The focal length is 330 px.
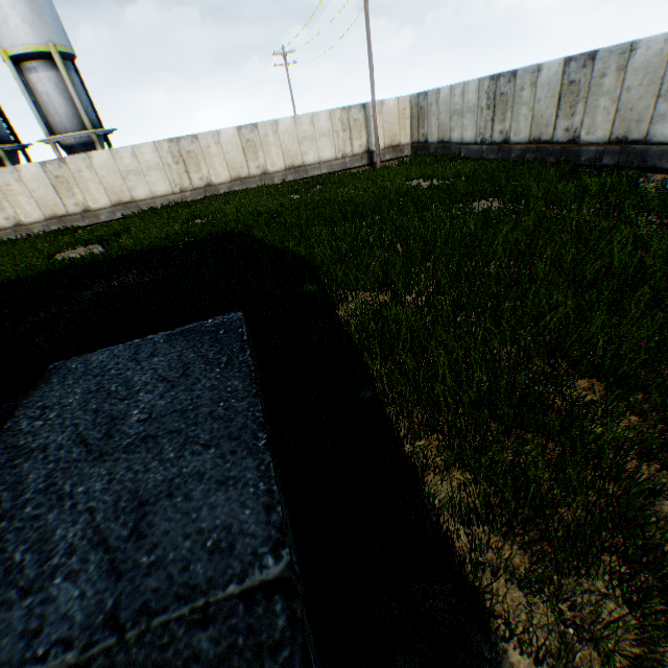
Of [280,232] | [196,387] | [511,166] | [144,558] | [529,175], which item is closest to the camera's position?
[144,558]

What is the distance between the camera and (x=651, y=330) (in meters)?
4.37

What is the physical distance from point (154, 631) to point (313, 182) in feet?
69.2

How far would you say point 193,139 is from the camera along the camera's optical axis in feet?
66.3

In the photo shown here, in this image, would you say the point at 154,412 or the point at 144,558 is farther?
the point at 154,412

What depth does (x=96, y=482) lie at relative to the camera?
316 centimetres

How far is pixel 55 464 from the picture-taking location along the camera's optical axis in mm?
3434

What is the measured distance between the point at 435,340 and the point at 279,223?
9487 mm

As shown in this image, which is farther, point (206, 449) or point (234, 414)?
point (234, 414)

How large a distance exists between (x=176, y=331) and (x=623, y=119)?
1585 centimetres

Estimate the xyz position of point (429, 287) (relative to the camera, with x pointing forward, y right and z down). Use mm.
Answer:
(6676, 1909, -928)

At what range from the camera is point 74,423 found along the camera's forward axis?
395 centimetres

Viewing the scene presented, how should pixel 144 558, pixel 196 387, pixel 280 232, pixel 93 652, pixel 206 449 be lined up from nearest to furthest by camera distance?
1. pixel 93 652
2. pixel 144 558
3. pixel 206 449
4. pixel 196 387
5. pixel 280 232

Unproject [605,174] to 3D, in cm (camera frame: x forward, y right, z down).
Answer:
(1030, 839, -491)

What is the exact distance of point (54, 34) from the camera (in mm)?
20844

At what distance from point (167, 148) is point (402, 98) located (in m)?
15.7

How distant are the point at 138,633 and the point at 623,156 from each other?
17.2 m

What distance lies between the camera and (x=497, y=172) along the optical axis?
45.2 ft

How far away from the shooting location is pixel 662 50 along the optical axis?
33.3 ft

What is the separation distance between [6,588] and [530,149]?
65.6 ft

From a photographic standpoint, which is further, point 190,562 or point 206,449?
point 206,449

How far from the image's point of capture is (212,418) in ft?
12.0

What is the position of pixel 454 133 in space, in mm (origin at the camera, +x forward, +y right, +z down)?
(19672, 7100, -11834)
